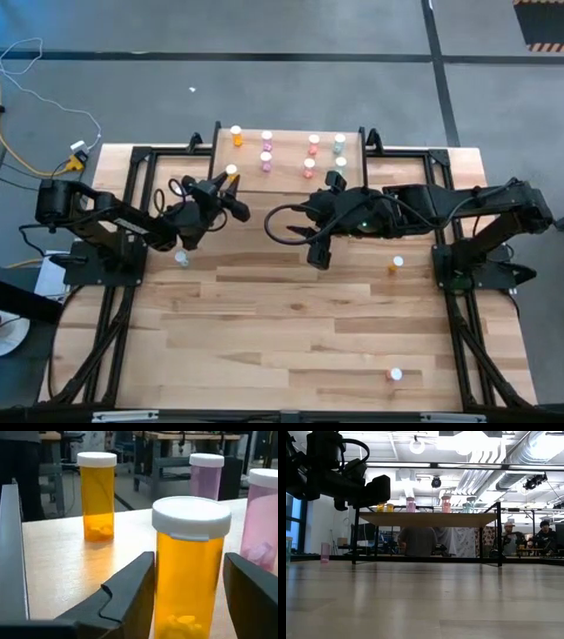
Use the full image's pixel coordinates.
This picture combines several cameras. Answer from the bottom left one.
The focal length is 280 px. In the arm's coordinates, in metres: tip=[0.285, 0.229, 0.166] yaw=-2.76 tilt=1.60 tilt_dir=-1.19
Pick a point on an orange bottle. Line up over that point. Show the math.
Orange bottle: at (191, 575)
Going straight down, the gripper lands at: (194, 566)
Gap right in the picture ≈ -0.002 m
Gap up in the picture ≈ -0.009 m
Picture right, in the arm's axes = (cos(yaw), sin(yaw)) = (cos(-2.76), sin(-2.76)) = (-0.928, -0.372)
Picture up, in the arm's axes = (-sin(yaw), cos(yaw)) = (0.372, -0.928)
Move = gap right × picture right + gap up × picture up = -0.002 × (-0.928, -0.372) + (-0.009) × (0.372, -0.928) = (-0.001, 0.009) m
Goal = tip + move = (0.285, 0.229) + (-0.001, 0.009) = (0.284, 0.238) m
Length of the move = √((-0.001)² + 0.009²) = 0.009 m
Lined up before the move (within 0.02 m)? 0.009 < 0.02, so yes
